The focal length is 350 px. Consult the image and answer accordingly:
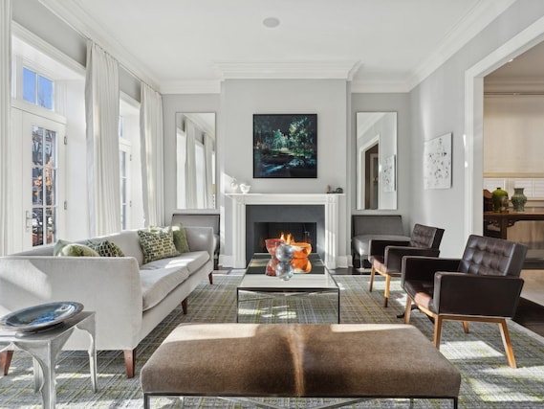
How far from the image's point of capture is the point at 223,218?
214 inches

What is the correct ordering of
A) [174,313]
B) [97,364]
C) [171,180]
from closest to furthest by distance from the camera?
1. [97,364]
2. [174,313]
3. [171,180]

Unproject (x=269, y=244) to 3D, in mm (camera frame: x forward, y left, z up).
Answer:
(3479, 25, -404)

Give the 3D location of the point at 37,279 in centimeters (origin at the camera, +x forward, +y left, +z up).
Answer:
(216, 143, -45)

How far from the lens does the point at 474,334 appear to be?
2672 millimetres

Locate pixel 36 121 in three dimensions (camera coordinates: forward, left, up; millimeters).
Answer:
(3630, 2411, 854)

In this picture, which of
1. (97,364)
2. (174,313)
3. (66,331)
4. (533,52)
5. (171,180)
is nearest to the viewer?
(66,331)

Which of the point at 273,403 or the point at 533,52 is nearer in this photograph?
the point at 273,403

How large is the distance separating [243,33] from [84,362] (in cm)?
377

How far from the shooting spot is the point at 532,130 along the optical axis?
17.6 feet

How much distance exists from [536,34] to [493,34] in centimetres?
69

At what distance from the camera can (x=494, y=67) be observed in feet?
11.4

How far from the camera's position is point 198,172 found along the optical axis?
6108mm

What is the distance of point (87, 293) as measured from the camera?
2.14 m

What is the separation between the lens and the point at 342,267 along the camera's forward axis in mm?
5268

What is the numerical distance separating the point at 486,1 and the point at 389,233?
11.1ft

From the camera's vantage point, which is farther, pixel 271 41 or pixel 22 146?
pixel 271 41

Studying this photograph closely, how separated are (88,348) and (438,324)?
7.38ft

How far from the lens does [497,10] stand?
3.29 metres

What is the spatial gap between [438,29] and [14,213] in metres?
4.96

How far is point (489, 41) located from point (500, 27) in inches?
7.6

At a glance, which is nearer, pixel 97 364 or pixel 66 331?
pixel 66 331

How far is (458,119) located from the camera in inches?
160
